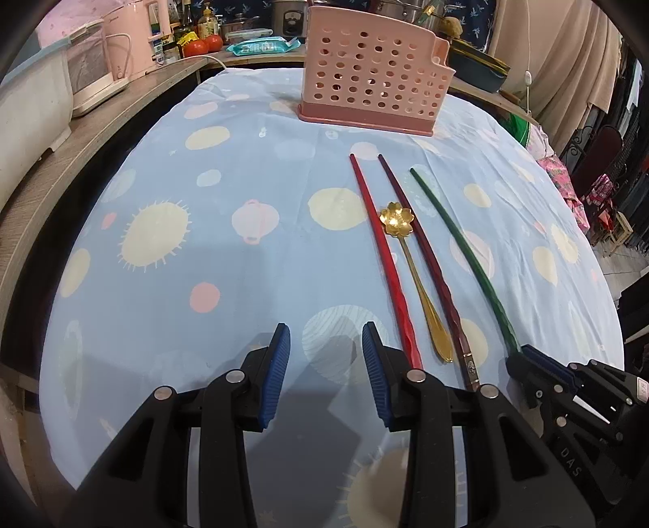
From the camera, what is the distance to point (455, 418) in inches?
2.49

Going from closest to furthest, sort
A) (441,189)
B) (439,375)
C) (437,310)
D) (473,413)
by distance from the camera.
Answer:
(473,413)
(439,375)
(437,310)
(441,189)

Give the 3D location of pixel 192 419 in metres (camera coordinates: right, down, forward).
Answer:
(-0.044, 0.052, 0.063)

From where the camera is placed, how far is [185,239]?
0.517 feet

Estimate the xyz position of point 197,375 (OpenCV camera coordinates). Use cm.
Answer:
(-6.9, 6.0, 11.2)

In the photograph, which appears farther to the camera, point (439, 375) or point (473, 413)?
point (439, 375)

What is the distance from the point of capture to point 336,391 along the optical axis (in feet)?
0.384

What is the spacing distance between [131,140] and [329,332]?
1.230 feet

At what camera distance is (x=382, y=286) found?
6.08 inches

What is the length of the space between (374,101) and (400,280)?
0.218m

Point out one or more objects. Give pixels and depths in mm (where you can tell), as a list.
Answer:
- dark red chopstick (435, 271): 162 mm
- wooden counter (81, 134)
- green chopstick (466, 252): 177 mm
- pink kettle (140, 48)
- holder (373, 73): 214 mm

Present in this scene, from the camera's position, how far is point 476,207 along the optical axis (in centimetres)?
21.0

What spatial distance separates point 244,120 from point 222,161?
0.084 metres

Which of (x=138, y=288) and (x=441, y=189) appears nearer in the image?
(x=138, y=288)

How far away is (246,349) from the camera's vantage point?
0.407ft

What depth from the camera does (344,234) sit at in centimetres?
17.3

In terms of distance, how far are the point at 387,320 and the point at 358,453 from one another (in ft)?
0.257

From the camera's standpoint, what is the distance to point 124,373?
0.102m
